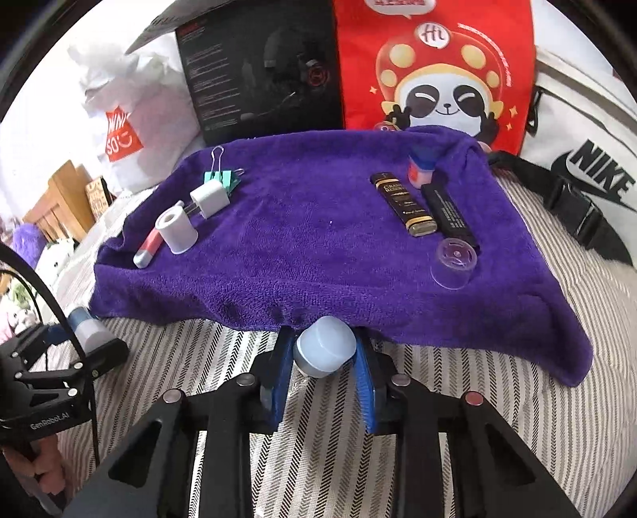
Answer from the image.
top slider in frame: No
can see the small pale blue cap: Yes
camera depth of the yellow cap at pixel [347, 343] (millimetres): Not in the image
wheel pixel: Not in this picture
